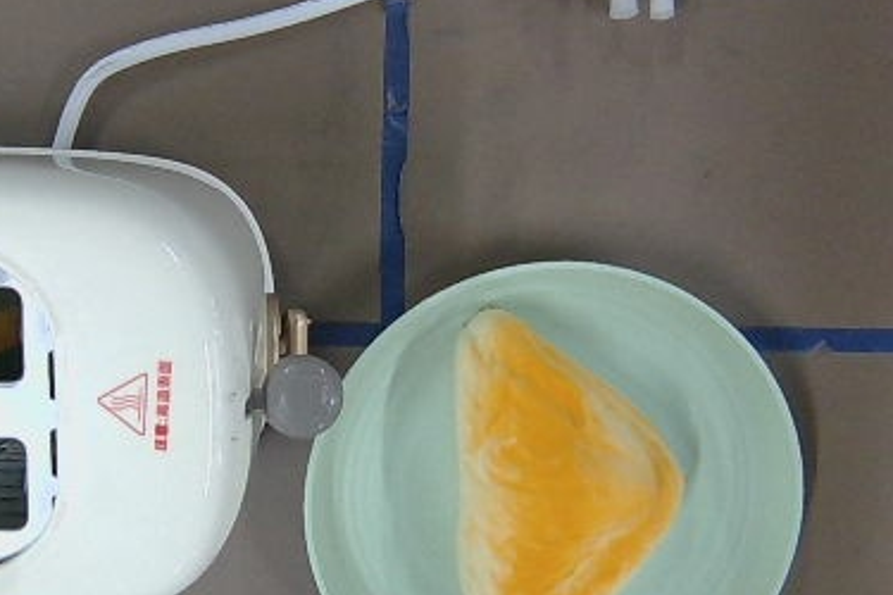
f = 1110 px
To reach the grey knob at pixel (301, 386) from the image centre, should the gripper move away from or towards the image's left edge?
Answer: towards
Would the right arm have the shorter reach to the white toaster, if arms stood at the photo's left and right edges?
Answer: no
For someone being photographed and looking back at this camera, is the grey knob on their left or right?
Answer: right
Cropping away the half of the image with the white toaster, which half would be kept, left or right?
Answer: right
